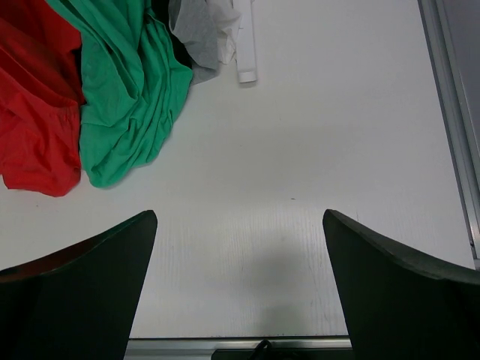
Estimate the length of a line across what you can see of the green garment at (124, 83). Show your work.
Actual span ≈ 16.8 cm
Edge pixels: (83, 92), (189, 69)
Apparent span = sqrt((189 - 83)^2 + (92 - 69)^2) = 108 px
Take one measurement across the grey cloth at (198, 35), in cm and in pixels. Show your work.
Actual span ≈ 5.1 cm
Edge pixels: (182, 42), (215, 29)
Apparent span = sqrt((215 - 182)^2 + (42 - 29)^2) = 35 px
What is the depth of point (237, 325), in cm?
39.3
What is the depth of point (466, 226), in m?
0.383
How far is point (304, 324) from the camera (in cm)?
38.2
